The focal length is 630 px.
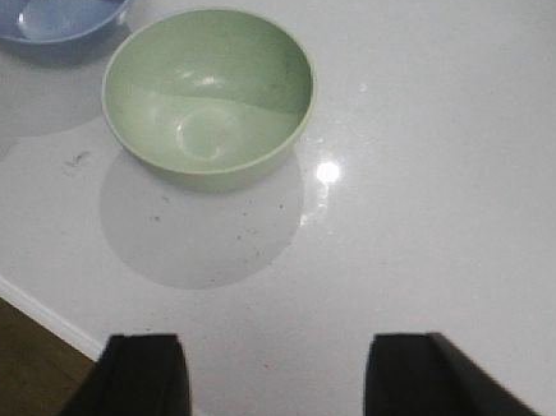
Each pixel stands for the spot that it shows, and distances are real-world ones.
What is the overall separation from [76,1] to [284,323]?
31.8 cm

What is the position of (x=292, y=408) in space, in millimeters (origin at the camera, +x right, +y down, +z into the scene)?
(8, 114, 357)

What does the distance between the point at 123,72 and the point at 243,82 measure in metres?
0.09

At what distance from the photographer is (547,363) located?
373mm

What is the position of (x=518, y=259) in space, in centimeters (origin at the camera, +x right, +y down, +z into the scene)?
(15.2, 3.3, 40.5)

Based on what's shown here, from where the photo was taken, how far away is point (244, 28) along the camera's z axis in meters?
0.43

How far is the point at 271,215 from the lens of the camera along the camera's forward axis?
41.6 cm

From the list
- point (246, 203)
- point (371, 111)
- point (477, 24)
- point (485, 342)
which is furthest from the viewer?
point (477, 24)

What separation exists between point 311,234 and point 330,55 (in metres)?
0.15

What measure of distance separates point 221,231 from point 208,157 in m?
0.06

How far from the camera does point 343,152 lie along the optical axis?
1.449 feet

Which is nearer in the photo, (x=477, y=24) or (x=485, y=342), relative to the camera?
(x=485, y=342)

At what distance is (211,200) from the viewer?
0.42 meters

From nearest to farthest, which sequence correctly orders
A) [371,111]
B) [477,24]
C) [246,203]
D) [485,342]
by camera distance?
[485,342], [246,203], [371,111], [477,24]

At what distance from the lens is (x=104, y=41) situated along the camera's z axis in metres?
0.47

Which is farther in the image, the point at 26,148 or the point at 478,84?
the point at 478,84

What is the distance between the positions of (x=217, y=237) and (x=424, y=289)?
0.441 feet

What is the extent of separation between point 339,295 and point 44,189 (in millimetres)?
210

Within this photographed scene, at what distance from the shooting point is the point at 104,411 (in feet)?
0.30

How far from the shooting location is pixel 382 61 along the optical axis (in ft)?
1.58

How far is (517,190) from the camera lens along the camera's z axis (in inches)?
16.91

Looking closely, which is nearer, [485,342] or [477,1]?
[485,342]

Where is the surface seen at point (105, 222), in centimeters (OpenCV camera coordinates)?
(-11.4, 1.0, 41.2)
